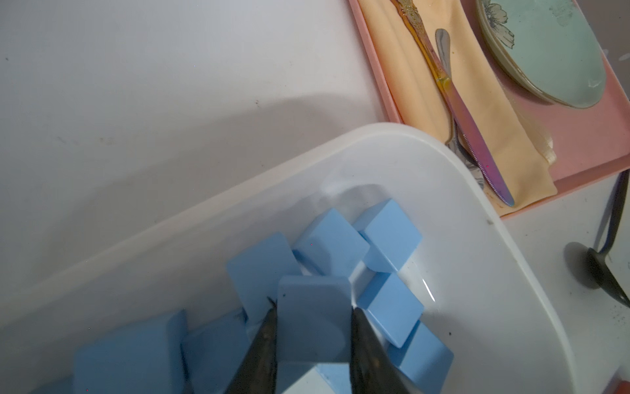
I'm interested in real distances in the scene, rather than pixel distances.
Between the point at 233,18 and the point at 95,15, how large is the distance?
8.6cm

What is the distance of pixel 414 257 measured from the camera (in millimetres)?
162

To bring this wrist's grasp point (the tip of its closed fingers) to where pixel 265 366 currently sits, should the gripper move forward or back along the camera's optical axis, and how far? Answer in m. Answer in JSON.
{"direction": "back", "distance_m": 0.028}

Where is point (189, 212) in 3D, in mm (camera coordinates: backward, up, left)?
(-75, -6, 42)

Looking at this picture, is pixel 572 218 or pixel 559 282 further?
pixel 572 218

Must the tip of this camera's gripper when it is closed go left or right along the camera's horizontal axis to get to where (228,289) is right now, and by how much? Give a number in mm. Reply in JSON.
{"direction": "left", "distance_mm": 48}

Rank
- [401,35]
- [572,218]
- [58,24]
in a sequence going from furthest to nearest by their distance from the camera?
[572,218]
[401,35]
[58,24]

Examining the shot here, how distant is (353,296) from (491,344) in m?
0.083

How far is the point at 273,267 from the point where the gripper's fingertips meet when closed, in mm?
28

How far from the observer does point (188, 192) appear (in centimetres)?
13.3

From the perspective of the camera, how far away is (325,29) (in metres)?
0.194

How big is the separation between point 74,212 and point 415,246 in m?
0.189

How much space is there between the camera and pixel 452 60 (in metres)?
0.221

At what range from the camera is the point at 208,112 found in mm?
148

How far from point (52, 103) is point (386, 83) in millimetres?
220

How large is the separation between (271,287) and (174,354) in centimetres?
4.6

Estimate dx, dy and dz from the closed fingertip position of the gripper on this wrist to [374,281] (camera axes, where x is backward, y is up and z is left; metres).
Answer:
(-0.052, -0.005, -0.040)

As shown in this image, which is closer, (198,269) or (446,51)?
(198,269)

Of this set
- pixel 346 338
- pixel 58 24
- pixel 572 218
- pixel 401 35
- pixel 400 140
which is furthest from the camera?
pixel 572 218

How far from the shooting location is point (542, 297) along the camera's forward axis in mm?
106

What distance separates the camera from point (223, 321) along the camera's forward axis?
10.9cm

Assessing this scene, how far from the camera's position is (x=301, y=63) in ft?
0.584

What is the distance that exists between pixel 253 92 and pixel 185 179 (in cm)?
7.4

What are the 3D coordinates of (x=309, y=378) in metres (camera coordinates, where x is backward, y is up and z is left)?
(-0.127, -0.100, 0.002)

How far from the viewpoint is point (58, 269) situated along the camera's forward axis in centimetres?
10.8

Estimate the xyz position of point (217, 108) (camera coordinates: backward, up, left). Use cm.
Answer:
(-15.0, 5.4, 6.5)

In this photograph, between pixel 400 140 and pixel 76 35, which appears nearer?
pixel 400 140
